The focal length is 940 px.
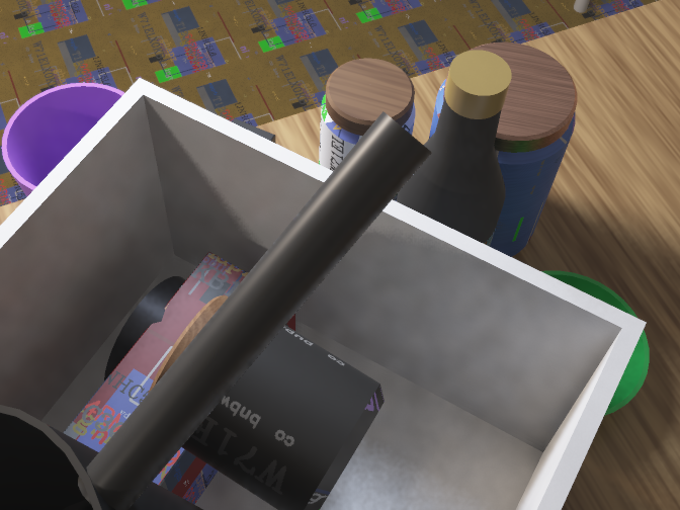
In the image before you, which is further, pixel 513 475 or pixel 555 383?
pixel 513 475

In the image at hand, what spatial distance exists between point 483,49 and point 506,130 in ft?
0.216

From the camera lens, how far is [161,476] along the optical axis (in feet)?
1.610

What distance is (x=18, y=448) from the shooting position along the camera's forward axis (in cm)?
41.8

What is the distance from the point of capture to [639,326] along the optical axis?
45.5 centimetres

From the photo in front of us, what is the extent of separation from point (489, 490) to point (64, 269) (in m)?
0.288

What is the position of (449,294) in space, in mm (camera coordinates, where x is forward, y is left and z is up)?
(512, -60, -22)

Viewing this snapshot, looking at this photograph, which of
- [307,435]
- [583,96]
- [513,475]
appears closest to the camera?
[307,435]

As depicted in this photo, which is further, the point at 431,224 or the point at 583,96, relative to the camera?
the point at 583,96

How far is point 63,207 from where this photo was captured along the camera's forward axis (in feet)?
1.637

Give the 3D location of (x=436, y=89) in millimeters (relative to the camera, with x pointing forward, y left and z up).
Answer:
(759, -78, 133)

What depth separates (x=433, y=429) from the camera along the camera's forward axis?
600mm

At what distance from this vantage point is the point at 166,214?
0.619m

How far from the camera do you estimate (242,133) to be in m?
0.509

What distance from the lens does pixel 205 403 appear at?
328 millimetres

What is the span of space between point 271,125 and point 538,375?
1.020ft

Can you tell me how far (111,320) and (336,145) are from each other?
18.8 centimetres

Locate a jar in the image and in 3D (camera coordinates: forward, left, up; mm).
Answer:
(284, 419), at (413, 24, -72)
